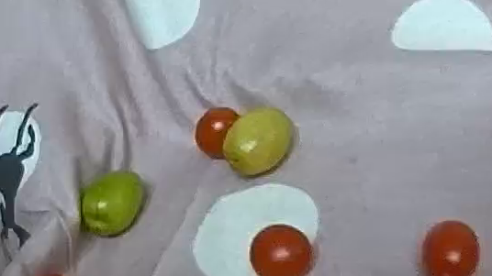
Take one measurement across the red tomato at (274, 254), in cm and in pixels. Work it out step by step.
True size ≈ 2.8 cm
Opposite edges: (251, 258), (312, 249)
Apparent size = √((312 − 251)² + (258 − 249)²) = 62 px
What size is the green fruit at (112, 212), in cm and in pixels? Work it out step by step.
True size ≈ 3.8 cm
Opposite edges: (112, 171), (112, 236)
Apparent size = 236 − 171 = 65 px
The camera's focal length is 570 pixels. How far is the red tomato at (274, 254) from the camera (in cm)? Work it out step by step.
Depth = focal length × true size ÷ apparent size = 570 × 2.8 ÷ 62 = 25.7 cm
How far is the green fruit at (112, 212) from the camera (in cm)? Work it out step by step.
Depth = focal length × true size ÷ apparent size = 570 × 3.8 ÷ 65 = 33.3 cm
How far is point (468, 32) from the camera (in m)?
0.34
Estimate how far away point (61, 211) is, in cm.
30.5
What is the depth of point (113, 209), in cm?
31.6
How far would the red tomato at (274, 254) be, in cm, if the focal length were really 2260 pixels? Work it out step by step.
Depth = focal length × true size ÷ apparent size = 2260 × 2.8 ÷ 62 = 102.1 cm
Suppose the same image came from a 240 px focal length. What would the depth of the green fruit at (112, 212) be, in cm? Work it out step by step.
Depth = focal length × true size ÷ apparent size = 240 × 3.8 ÷ 65 = 14.0 cm
